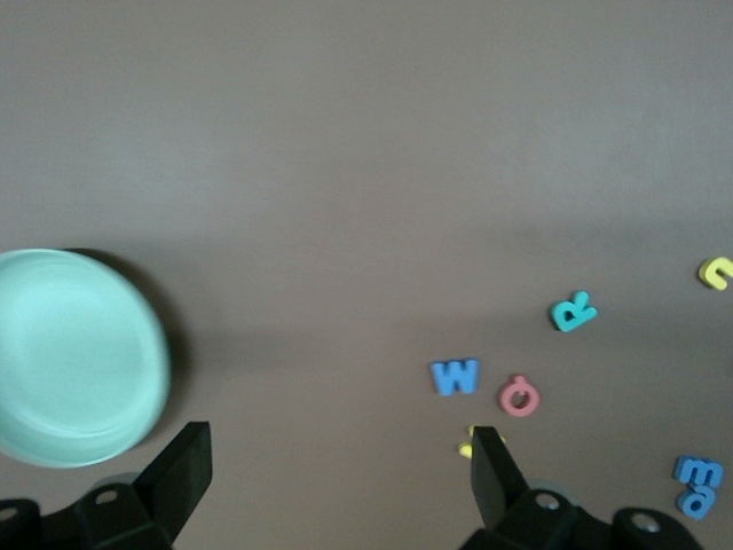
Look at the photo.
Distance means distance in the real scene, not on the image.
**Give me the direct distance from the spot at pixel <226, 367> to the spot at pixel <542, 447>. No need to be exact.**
Approximately 30 centimetres

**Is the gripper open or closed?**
The gripper is open, with its two black fingers spread well apart.

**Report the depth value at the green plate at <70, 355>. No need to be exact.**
Approximately 40 centimetres

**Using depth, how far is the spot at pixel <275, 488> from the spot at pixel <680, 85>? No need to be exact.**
Approximately 50 centimetres

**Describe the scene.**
A pale mint-green plate sits at the left on a plain greyish-brown surface, partly cut off by the edge of the photo. Several small colourful letter shapes in blue, teal, pink and yellow are scattered on the right. Two black gripper fingers reach in from the bottom, one partly covering a yellow piece.

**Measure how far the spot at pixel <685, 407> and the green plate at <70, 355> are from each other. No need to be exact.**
Approximately 56 centimetres

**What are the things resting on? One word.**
Table

